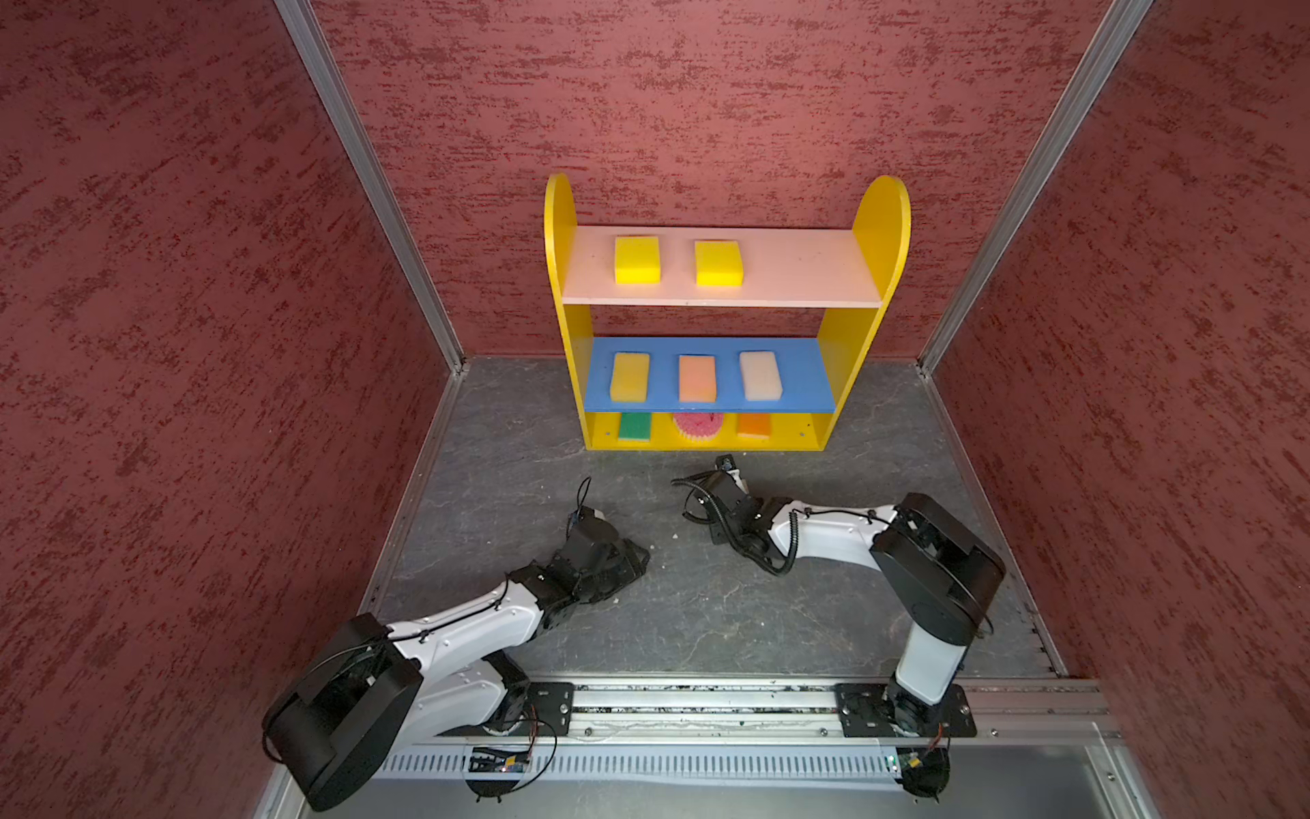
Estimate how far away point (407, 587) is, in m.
0.870
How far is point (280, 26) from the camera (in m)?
0.719
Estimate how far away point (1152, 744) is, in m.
0.691
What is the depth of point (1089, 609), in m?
0.796
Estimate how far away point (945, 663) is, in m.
0.572
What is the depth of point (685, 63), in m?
0.770
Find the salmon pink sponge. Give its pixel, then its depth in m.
(697, 373), 0.983 m
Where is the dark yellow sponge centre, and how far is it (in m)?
(630, 380), 0.980 m
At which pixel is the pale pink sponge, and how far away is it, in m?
(761, 374), 0.991 m
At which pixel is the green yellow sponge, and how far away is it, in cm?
(634, 426), 107.1 cm
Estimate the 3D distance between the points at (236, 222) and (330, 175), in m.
0.233
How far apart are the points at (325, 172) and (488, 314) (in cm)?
42.2
